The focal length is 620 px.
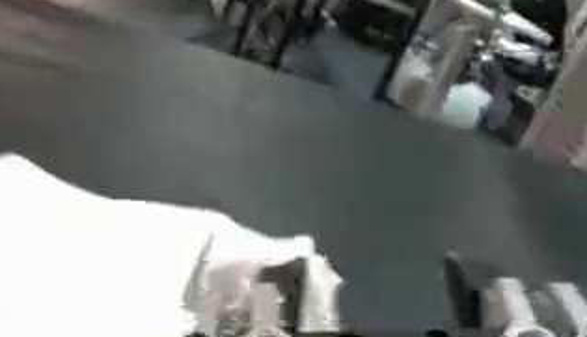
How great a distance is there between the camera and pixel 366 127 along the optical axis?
1.919 feet

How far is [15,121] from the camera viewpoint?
38.9 centimetres

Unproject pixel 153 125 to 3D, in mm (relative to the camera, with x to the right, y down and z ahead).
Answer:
(-97, -31, 444)

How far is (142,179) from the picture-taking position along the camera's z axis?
1.270 ft

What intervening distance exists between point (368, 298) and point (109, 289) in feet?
0.498

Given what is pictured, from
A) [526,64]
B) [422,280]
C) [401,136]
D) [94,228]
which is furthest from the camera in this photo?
[526,64]

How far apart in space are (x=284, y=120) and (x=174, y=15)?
281.2 cm

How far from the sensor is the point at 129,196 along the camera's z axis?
36.8 centimetres

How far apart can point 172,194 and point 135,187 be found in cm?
2.2

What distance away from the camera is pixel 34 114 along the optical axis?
401mm

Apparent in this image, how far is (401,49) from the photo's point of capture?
107.30 inches

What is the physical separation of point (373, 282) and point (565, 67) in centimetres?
153.2

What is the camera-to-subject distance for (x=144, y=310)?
28.9cm

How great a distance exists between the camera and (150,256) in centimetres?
31.8

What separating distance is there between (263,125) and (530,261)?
0.798ft

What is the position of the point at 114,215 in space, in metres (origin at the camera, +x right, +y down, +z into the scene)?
(-0.093, 0.024, 0.334)

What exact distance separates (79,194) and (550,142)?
4.913 feet

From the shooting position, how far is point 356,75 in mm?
3560

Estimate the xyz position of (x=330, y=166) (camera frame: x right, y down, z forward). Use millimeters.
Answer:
(31, -2, 495)

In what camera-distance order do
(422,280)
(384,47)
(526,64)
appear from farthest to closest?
1. (384,47)
2. (526,64)
3. (422,280)

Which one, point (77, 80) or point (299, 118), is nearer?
point (77, 80)

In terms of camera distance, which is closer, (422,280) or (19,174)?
(19,174)
